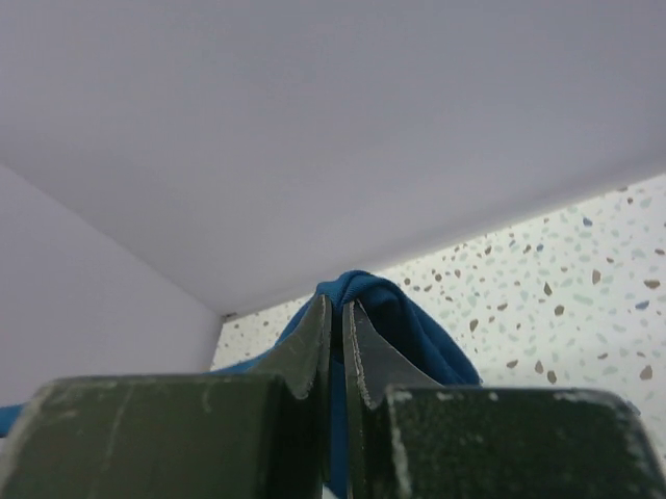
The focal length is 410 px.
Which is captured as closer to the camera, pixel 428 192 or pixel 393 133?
pixel 393 133

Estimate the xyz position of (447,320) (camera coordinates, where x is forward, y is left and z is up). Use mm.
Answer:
(760, -198, -121)

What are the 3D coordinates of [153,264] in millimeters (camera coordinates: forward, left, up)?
(1051, 484, -22)

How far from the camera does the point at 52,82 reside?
0.691 m

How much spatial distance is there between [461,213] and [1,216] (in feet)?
3.039

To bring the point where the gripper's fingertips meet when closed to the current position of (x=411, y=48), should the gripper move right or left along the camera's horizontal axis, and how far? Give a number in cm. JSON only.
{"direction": "right", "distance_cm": 10.6}

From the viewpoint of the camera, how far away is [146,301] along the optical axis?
3.359 ft

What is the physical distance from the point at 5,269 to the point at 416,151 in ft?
2.694

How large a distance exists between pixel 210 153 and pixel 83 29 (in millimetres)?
262

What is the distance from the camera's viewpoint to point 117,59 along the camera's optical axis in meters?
0.651

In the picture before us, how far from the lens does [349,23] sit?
58.4 cm

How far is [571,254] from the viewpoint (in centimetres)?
69.9

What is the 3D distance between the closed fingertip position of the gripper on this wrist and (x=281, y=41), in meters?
0.580

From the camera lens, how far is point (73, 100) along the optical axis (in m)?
0.713

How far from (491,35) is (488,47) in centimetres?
1.6

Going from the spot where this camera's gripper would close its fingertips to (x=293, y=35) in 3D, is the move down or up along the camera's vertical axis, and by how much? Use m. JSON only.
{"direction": "up", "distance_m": 0.345}

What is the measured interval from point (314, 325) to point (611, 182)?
0.814m

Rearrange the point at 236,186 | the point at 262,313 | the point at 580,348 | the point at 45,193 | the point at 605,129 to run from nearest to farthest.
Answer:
1. the point at 580,348
2. the point at 605,129
3. the point at 236,186
4. the point at 45,193
5. the point at 262,313

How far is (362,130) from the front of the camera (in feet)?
2.337

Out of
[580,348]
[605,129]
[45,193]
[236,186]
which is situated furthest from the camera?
[45,193]

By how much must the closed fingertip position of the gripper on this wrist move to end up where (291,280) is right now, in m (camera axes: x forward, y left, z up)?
(0.897, 0.125, -0.044)

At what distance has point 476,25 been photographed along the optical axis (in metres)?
0.572

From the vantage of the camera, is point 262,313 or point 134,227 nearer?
point 134,227

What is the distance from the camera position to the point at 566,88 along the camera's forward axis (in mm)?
627

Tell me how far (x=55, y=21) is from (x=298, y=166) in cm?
43.2

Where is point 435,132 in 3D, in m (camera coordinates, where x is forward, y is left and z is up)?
(0.703, -0.162, 0.212)

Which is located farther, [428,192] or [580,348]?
[428,192]
